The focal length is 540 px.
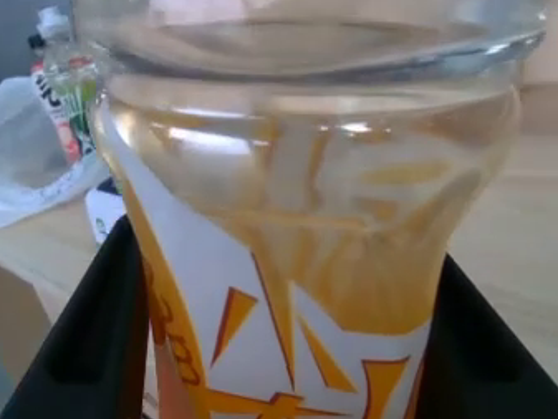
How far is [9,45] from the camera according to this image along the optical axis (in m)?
1.143

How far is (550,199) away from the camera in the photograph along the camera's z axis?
394 mm

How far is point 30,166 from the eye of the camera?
855 millimetres

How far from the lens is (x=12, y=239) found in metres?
0.624

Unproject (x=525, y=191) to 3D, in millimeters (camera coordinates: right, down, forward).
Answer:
(175, -12, 412)

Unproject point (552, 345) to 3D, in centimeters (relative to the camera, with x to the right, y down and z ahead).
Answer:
(13.2, 6.7, 27.7)

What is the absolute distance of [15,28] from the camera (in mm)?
1116

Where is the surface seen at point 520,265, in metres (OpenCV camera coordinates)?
(0.142, 0.034, 0.338)

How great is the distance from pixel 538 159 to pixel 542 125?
2.80 inches

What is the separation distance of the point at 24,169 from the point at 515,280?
2.479ft

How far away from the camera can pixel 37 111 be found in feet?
2.788

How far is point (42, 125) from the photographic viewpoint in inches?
34.06

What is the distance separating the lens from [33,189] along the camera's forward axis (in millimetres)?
715

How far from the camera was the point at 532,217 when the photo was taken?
1.245 ft
